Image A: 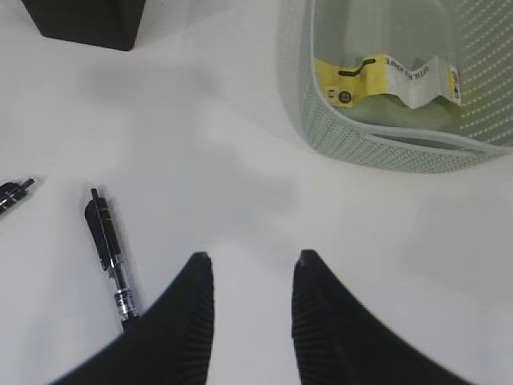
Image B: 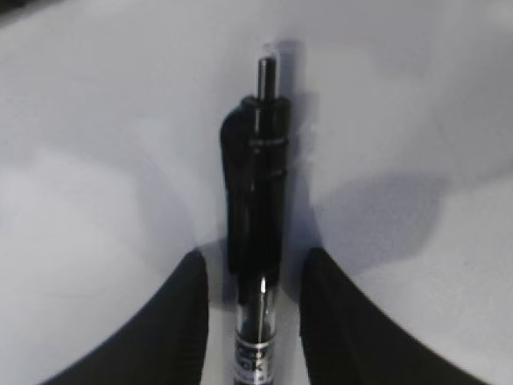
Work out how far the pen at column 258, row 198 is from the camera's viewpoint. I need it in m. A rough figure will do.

0.10

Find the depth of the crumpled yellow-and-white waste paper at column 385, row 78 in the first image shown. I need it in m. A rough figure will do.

0.32

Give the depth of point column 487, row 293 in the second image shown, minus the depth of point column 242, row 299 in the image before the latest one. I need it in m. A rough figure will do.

-0.18

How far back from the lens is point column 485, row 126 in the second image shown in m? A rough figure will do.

0.10

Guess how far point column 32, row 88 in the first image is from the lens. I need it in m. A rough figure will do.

0.33

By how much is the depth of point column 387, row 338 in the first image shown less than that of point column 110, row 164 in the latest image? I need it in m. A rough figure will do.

0.03

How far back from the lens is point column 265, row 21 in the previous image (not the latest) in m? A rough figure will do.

0.36

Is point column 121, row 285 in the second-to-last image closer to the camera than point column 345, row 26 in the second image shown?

Nope.

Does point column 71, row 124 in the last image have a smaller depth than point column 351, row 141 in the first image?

Yep.

